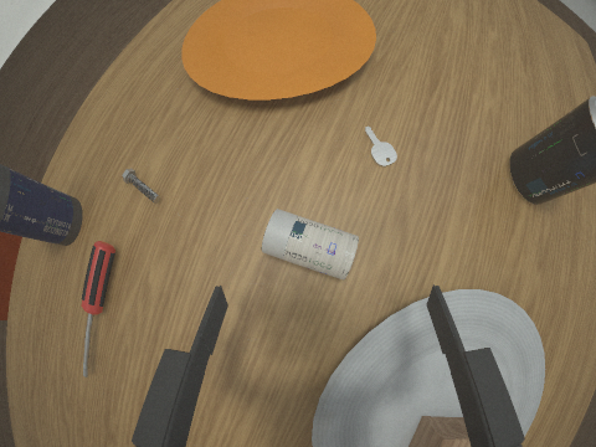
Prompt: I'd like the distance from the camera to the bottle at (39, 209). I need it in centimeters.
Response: 16.0

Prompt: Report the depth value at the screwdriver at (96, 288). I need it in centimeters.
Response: 18.6

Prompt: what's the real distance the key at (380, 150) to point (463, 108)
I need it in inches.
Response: 4.7

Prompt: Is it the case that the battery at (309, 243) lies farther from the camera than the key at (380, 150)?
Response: No

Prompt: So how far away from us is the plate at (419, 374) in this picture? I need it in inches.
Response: 7.0

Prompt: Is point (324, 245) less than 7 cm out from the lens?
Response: No

